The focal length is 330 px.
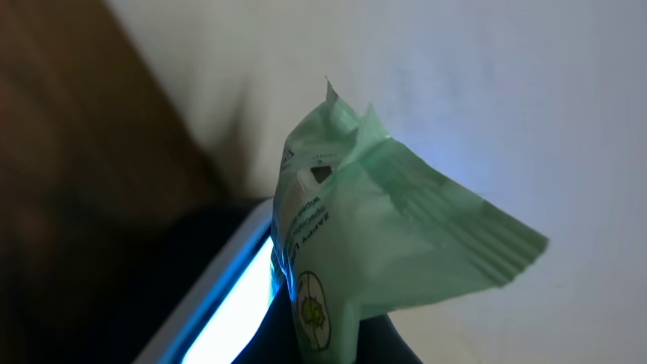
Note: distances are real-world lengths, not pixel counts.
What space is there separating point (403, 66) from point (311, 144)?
9.1 centimetres

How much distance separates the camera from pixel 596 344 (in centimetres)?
23.6

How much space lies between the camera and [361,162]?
0.086 meters

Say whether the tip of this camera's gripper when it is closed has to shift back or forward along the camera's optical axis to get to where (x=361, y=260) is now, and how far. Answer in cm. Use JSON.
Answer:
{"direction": "back", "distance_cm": 2.9}

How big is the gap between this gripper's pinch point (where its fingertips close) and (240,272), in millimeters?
52

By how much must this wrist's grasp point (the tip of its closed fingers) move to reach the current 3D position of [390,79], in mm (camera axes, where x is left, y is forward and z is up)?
(-37, 75, 88)

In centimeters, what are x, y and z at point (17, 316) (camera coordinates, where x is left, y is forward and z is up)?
(12.3, 13.2, -5.5)

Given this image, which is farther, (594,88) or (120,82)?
(120,82)

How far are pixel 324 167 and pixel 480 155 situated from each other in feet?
0.412

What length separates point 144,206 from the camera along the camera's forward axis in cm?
18.9

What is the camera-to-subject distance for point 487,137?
173 millimetres

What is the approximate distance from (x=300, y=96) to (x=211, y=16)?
0.210 ft

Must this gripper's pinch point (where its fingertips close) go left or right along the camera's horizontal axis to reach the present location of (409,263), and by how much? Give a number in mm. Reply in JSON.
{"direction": "right", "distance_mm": 18}

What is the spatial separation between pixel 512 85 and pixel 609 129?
0.050 m

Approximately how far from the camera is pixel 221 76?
0.198 m

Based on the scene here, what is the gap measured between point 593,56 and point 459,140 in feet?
0.214

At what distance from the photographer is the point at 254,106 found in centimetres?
20.4

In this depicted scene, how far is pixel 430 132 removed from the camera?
0.181 metres

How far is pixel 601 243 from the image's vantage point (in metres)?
0.189

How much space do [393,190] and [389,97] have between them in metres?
0.110

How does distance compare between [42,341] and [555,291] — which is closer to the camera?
[42,341]

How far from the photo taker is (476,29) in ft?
0.481

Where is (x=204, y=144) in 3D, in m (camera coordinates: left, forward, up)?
(0.083, 0.234, 0.026)

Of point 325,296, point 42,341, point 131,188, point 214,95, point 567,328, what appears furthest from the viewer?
point 567,328

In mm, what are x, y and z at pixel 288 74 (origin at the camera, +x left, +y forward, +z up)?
(18, 185, 60)

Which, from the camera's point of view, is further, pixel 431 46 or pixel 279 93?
pixel 279 93

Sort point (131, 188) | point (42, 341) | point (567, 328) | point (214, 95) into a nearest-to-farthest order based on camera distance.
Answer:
point (42, 341)
point (131, 188)
point (214, 95)
point (567, 328)
